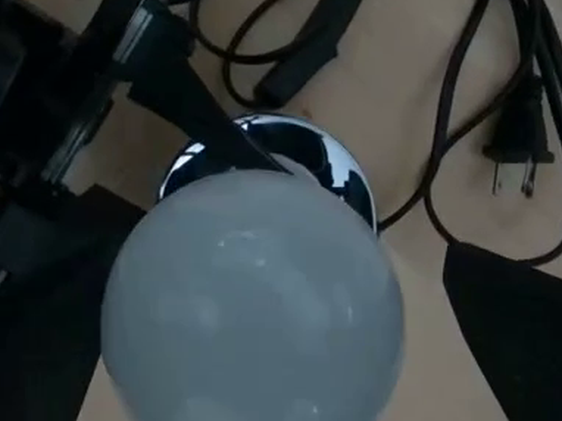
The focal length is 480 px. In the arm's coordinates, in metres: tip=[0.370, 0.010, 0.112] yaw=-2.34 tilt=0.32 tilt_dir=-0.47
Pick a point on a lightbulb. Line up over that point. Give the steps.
Lightbulb: pixel (253, 315)
Spot straight below the gripper: (285, 253)
Gap right in the picture ≈ -0.006 m
Gap up in the picture ≈ -0.006 m
Picture right, in the arm's axes = (cos(yaw), sin(yaw)) = (cos(-2.34), sin(-2.34)) = (-0.696, -0.718)
Picture up, in the arm's axes = (-sin(yaw), cos(yaw)) = (0.718, -0.696)
Move = gap right * picture right + gap up * picture up = -0.006 * (-0.696, -0.718) + (-0.006) * (0.718, -0.696) = (0.000, 0.008) m
Goal = tip + move = (0.370, 0.010) + (0.000, 0.008) = (0.370, 0.018) m
Distance to move = sqrt(0.000^2 + 0.008^2) = 0.008 m
Lined up to begin with (within 0.02 m)? 0.008 < 0.02, so yes
